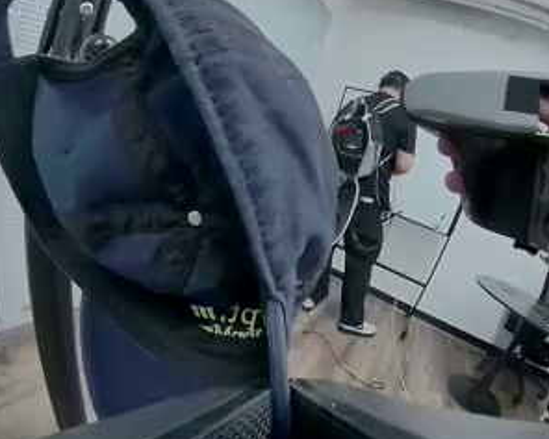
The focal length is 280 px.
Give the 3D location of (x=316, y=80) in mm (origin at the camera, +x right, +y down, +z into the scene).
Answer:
(357, -1224, 2319)

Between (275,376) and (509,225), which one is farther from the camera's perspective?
(509,225)

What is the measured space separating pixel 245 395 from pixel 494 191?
175mm

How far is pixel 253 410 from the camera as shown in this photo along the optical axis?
3.14 inches

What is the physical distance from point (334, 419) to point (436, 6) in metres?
2.989

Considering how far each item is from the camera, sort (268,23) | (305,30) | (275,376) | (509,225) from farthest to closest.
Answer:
(305,30) > (268,23) > (509,225) > (275,376)

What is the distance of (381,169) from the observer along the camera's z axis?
1.594m

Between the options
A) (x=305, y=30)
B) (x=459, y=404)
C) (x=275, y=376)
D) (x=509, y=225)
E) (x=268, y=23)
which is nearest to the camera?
(x=275, y=376)

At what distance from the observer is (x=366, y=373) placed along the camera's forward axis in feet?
4.517

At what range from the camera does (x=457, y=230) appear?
5.957 ft

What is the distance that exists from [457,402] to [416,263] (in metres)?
1.010

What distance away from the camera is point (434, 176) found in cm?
183.2

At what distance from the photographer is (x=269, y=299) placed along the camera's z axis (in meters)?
0.095

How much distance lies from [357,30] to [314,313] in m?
2.393

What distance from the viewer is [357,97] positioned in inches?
86.47

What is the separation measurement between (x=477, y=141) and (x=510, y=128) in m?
0.039

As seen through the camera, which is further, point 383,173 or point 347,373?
point 383,173

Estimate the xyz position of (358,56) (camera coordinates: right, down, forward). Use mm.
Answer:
(711, -1415, 2185)

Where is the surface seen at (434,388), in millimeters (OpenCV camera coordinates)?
(955, 996, 1347)

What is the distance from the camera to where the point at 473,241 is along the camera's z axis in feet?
5.835

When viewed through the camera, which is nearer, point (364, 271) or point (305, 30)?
point (364, 271)

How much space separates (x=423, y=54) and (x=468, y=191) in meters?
2.537

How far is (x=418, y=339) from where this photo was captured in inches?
69.66
